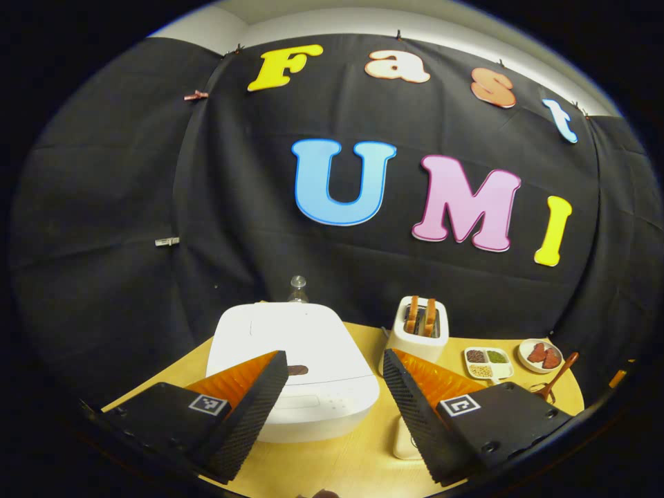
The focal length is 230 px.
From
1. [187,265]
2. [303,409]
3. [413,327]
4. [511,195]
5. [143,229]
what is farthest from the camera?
[187,265]

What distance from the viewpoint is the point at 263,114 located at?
651 millimetres

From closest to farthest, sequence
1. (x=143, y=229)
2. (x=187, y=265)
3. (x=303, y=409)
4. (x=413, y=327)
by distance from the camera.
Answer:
(x=303, y=409) < (x=413, y=327) < (x=143, y=229) < (x=187, y=265)

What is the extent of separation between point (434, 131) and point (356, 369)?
0.73 m

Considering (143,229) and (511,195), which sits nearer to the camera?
(511,195)

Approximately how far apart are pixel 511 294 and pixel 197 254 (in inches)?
46.24

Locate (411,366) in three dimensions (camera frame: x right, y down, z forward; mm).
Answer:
(47, 79, 108)

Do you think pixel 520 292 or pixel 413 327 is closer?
pixel 413 327

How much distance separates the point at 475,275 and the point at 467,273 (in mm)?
29

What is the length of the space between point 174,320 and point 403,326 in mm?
913

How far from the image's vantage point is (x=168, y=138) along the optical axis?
587 mm

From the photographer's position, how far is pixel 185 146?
0.67m

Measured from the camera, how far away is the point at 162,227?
679 mm

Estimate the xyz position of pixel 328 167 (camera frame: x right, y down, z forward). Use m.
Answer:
(-0.012, -0.292, 0.653)

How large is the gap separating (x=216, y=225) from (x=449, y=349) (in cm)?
93.9

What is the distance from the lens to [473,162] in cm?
53.5

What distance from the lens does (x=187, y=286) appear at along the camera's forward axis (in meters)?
0.77

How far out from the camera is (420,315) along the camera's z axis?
451mm

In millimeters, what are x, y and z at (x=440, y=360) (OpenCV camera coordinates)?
(301, 350, 488)

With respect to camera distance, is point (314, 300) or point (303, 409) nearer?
point (303, 409)

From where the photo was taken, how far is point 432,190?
59.1 cm

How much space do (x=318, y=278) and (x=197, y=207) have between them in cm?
56.7

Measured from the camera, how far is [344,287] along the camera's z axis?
0.70 metres
